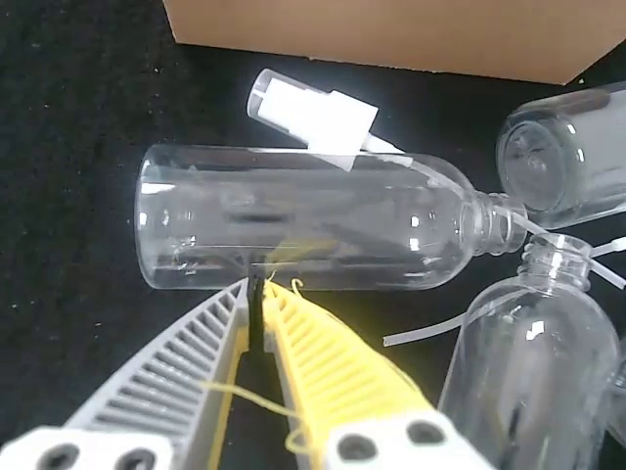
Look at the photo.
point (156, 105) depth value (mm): 162
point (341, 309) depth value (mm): 149
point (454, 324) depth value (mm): 149
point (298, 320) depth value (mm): 129
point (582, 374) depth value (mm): 119
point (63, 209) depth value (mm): 151
